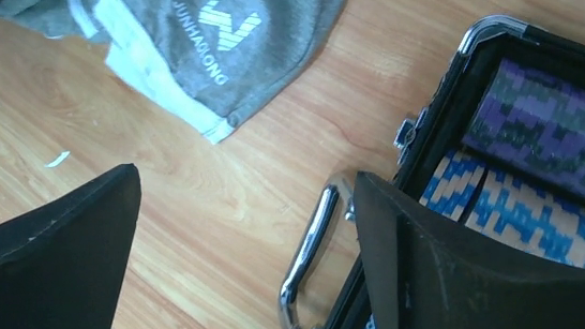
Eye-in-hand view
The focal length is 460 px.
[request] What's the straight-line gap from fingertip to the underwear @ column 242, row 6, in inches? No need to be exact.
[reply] The underwear @ column 242, row 6 is 5 in away.
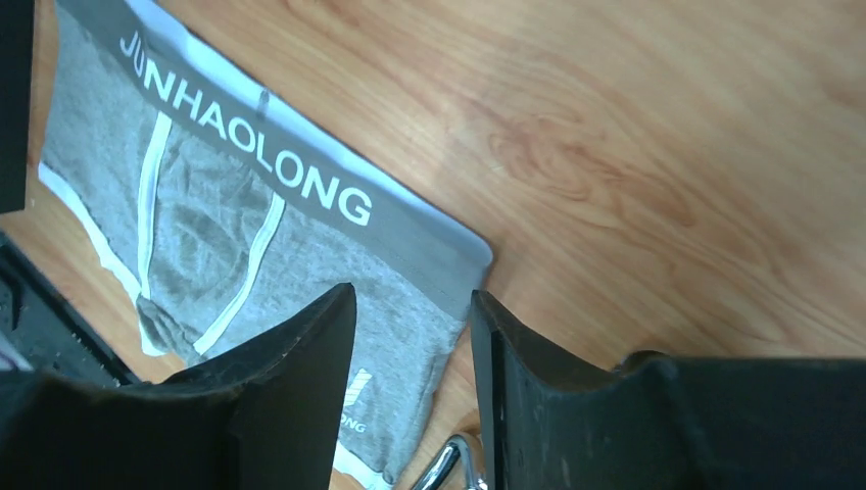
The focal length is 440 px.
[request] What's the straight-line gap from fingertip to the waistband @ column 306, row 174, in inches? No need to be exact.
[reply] The waistband @ column 306, row 174 is 4 in away.
